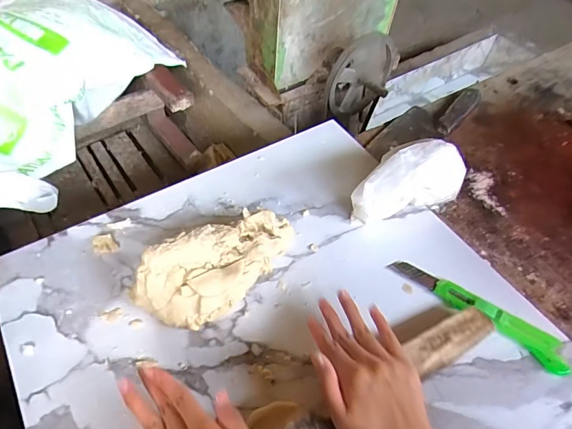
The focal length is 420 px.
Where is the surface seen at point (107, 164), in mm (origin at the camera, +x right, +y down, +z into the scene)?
(-464, -129, 1082)

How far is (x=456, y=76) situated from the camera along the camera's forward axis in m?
2.187

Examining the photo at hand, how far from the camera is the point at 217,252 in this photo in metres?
0.432

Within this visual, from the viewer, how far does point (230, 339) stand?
430mm

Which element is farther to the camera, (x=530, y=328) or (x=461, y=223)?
(x=461, y=223)

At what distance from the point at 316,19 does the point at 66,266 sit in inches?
27.78

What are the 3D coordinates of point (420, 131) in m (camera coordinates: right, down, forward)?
(0.205, -0.127, 0.650)

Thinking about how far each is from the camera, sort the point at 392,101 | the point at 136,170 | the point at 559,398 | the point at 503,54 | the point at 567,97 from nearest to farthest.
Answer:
the point at 559,398 < the point at 567,97 < the point at 136,170 < the point at 392,101 < the point at 503,54

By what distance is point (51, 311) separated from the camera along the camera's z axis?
0.439 metres

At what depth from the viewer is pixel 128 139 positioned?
1149mm

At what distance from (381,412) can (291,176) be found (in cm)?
32.1

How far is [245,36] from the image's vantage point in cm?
96.8

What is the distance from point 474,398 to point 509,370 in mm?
51

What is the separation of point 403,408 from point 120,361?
10.49 inches

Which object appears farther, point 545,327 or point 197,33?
point 197,33

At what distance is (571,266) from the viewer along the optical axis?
52.1 cm

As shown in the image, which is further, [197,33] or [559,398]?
[197,33]

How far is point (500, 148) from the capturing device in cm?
62.5

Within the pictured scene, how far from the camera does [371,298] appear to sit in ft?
1.534

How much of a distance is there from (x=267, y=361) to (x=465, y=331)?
7.74 inches

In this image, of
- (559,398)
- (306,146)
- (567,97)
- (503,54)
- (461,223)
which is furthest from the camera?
(503,54)

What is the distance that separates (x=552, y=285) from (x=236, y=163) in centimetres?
41.9

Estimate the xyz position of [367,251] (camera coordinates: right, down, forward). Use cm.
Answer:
(9.7, 4.4, 50.7)
